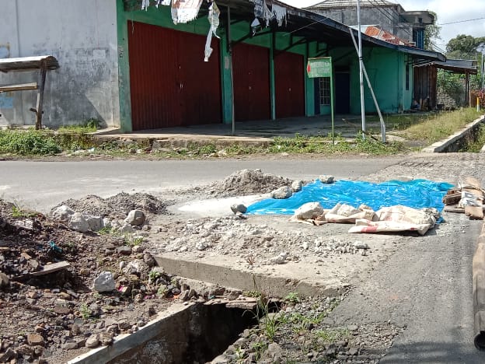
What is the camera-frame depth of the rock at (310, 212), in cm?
648.4
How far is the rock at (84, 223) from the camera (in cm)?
575.0
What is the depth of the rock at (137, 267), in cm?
505.9
